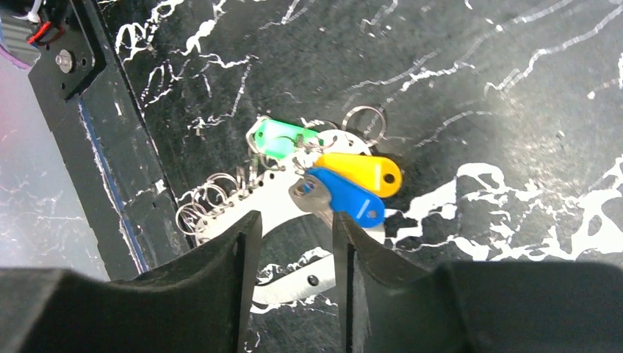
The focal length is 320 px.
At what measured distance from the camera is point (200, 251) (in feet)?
0.313

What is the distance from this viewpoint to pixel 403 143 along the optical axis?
0.169 metres

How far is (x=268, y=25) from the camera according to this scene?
194 mm

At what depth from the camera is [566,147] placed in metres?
0.139

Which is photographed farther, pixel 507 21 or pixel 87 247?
pixel 87 247

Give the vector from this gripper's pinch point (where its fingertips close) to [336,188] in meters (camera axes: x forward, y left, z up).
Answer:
(0.026, -0.021, 0.013)

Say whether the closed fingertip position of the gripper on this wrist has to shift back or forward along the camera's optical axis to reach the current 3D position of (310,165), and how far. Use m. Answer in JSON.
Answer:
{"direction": "forward", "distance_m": 0.037}

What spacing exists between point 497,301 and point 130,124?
298 mm

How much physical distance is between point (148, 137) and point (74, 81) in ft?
0.324

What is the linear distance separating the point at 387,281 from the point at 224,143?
18.1cm

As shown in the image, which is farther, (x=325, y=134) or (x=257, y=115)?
(x=257, y=115)

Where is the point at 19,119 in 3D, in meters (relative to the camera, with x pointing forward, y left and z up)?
(0.344, 0.320, 0.066)

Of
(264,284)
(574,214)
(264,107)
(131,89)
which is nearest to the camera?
(574,214)

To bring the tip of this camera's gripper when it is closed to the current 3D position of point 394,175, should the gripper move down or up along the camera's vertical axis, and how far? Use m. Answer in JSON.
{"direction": "up", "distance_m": 0.020}

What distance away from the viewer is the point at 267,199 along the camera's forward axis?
206 millimetres

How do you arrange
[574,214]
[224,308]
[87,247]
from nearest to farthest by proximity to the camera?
[224,308] → [574,214] → [87,247]

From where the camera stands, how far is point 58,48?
0.942 feet

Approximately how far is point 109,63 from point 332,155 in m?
0.222

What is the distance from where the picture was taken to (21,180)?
36.4 centimetres

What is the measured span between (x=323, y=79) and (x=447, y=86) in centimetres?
6.7

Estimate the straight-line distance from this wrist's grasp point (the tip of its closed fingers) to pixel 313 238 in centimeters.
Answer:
5.7

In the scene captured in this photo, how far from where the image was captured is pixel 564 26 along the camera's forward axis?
0.133m

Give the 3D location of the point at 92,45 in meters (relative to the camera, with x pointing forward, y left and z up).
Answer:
(0.266, 0.185, 0.114)

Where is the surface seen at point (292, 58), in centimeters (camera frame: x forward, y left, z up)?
(19.0, 1.2, 7.2)

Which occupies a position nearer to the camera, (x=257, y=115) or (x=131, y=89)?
(x=257, y=115)

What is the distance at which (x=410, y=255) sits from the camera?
176 mm
